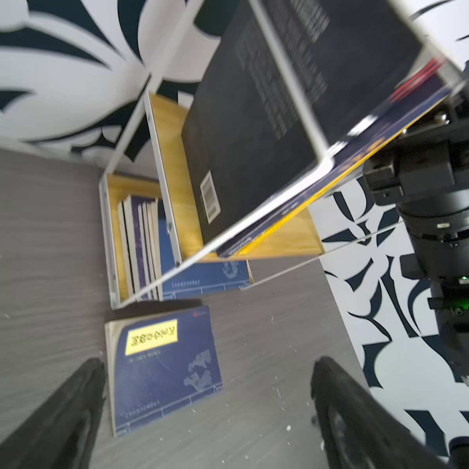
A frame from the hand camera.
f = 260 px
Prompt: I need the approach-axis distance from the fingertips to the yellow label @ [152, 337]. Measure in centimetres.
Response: 21.6 centimetres

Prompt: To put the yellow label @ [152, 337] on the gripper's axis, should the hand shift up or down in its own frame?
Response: down

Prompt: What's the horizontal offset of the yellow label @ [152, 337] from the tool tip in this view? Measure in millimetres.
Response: left by 77 millimetres

